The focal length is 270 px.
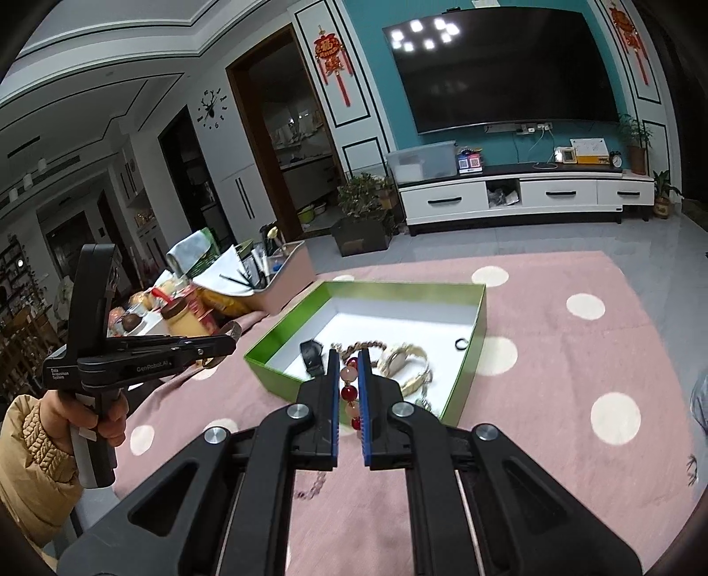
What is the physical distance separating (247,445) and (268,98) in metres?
4.586

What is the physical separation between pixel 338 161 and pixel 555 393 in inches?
89.52

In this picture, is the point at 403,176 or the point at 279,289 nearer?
the point at 279,289

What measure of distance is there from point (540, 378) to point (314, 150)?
4.382 metres

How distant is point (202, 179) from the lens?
142.61 inches

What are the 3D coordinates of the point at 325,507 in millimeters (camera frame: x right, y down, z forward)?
(-24, 216, 202)

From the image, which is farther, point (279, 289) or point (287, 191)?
point (287, 191)

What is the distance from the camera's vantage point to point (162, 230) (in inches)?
121.78

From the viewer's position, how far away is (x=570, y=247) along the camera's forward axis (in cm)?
118.0

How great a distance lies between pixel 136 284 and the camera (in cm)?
359.8

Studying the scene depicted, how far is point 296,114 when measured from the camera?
11.901ft

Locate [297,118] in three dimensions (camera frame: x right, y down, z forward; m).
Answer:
(-0.842, -2.668, 3.674)

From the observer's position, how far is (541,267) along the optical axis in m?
0.423

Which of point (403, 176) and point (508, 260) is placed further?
point (403, 176)

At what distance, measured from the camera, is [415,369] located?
13.19 inches

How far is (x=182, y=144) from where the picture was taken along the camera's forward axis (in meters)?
3.146

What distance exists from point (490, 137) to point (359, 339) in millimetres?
1925

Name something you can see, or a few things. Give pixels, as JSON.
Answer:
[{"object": "tan quilted sleeve", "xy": [33, 472]}]
